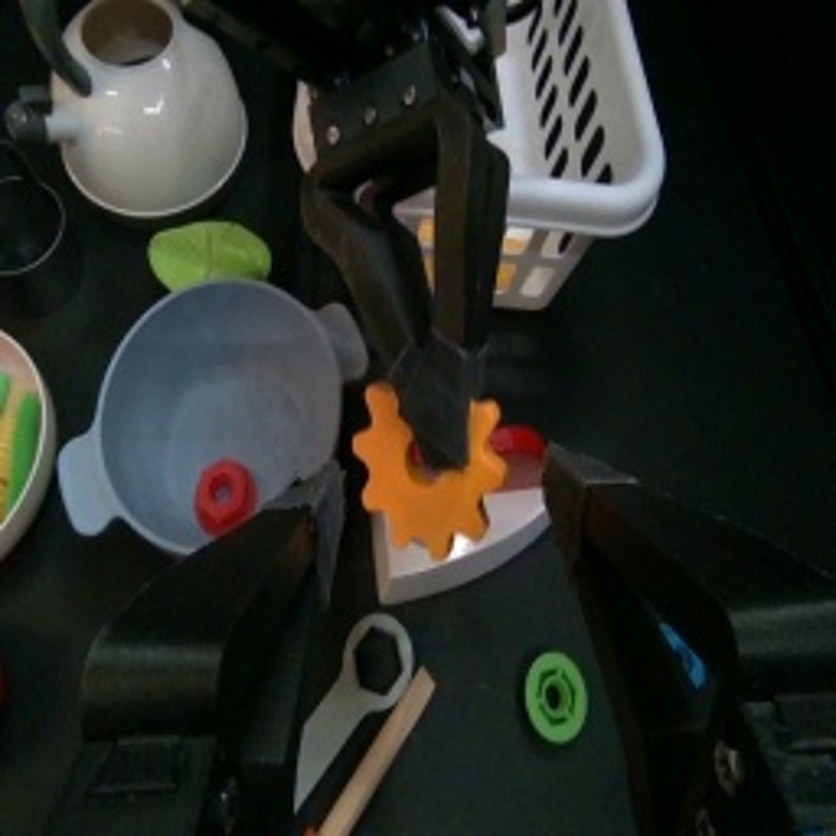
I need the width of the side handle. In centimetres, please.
1.9
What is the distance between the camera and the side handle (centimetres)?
23.4
